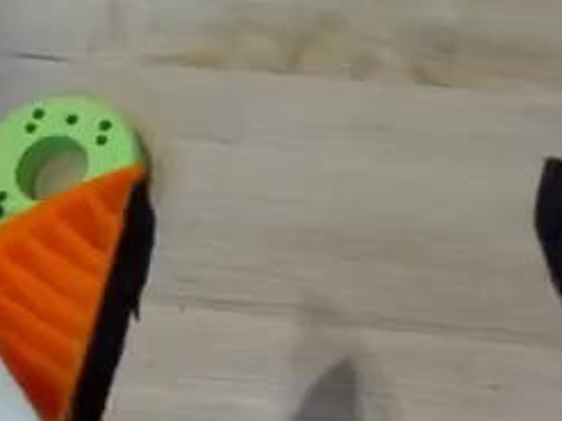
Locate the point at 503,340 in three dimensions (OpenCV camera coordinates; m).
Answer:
(0.105, 0.061, 0.389)

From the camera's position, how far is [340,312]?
404 millimetres

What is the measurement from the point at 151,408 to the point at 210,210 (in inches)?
3.98

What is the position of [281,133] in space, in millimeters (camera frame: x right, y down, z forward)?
(0, -42, 446)

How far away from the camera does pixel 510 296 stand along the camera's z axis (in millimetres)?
396

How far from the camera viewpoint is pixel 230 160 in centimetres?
44.3

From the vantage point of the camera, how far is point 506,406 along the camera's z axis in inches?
14.88

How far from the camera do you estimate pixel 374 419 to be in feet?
1.257

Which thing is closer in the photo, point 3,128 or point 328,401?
point 328,401

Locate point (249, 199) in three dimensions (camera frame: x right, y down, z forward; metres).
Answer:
(-0.016, -0.006, 0.434)

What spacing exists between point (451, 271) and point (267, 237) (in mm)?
93

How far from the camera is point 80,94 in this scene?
1.544ft

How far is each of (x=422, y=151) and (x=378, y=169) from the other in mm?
25

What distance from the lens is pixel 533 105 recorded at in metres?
0.434

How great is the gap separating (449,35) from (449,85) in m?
0.033

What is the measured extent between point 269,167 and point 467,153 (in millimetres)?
104

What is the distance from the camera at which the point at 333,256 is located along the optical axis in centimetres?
41.6

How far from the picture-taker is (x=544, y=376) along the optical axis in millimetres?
380

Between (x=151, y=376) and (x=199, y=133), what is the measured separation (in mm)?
131
